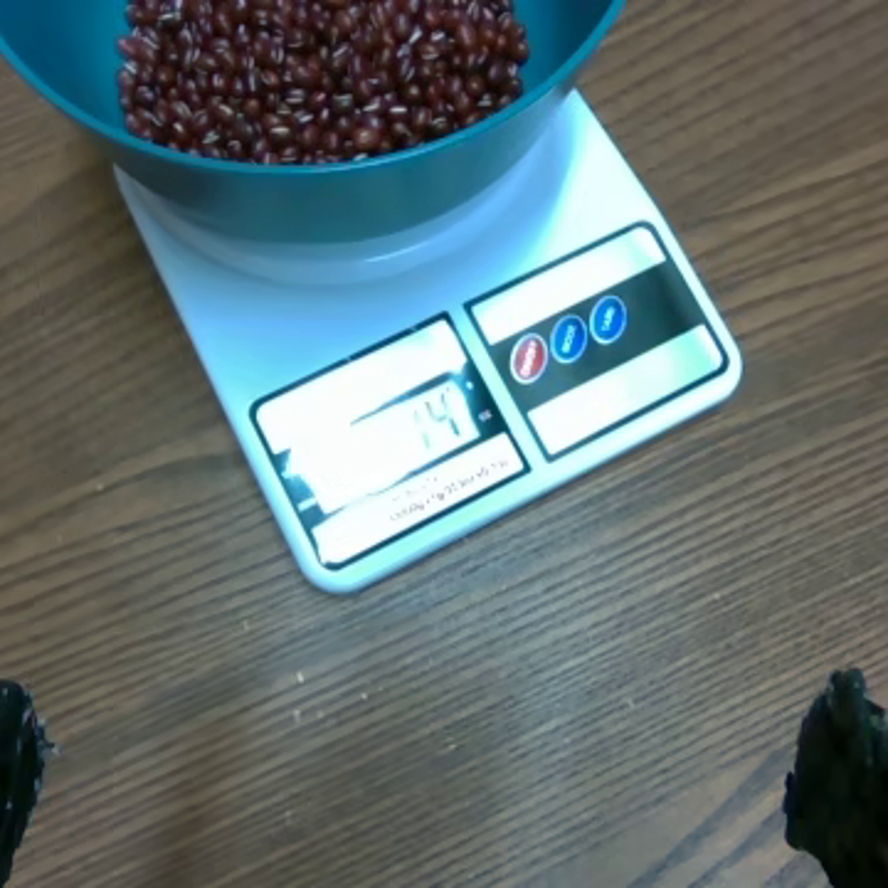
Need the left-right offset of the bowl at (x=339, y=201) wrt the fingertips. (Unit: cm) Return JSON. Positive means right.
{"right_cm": -2.1}
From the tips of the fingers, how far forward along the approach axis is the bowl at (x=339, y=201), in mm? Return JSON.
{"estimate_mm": 123}
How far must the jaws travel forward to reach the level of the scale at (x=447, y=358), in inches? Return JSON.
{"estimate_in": 6.4}
